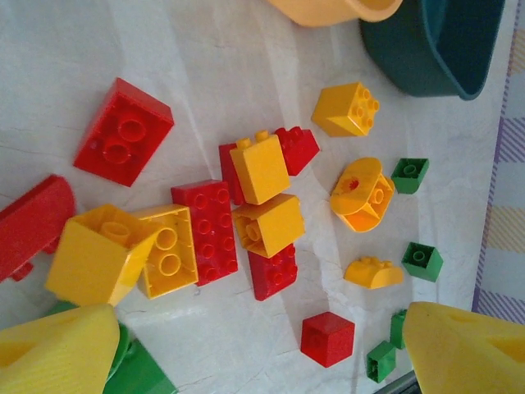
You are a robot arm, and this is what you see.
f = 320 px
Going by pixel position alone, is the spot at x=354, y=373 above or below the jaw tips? below
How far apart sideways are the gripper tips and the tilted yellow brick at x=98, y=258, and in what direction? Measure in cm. left 7.1
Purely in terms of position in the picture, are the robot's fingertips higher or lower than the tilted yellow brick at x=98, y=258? lower
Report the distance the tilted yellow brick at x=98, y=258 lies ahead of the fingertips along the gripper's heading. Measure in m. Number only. 0.048
